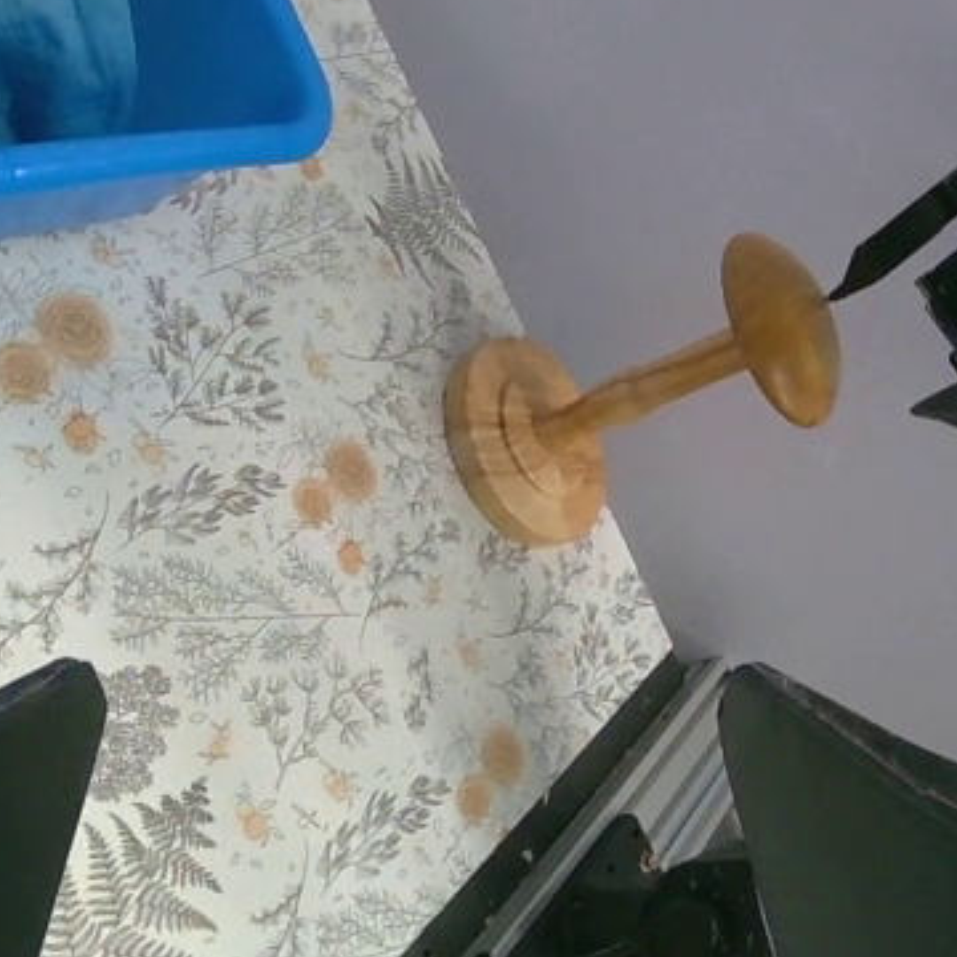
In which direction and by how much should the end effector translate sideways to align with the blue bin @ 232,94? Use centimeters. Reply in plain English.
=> The left-right offset of the blue bin @ 232,94 with respect to the end effector is 9.5 cm left.
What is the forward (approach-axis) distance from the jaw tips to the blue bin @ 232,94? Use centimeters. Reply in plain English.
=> The gripper's remaining advance to be level with the blue bin @ 232,94 is 41.9 cm.
